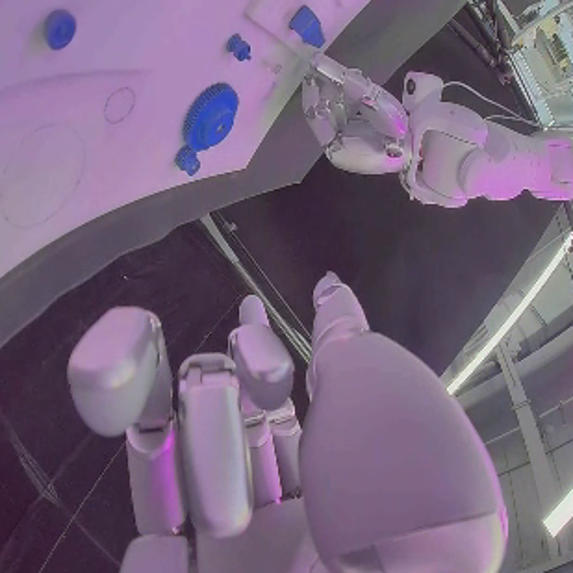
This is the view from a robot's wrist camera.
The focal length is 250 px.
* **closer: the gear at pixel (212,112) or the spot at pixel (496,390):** the gear at pixel (212,112)
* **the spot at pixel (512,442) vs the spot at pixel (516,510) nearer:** the spot at pixel (516,510)
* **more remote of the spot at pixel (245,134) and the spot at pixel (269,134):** the spot at pixel (269,134)
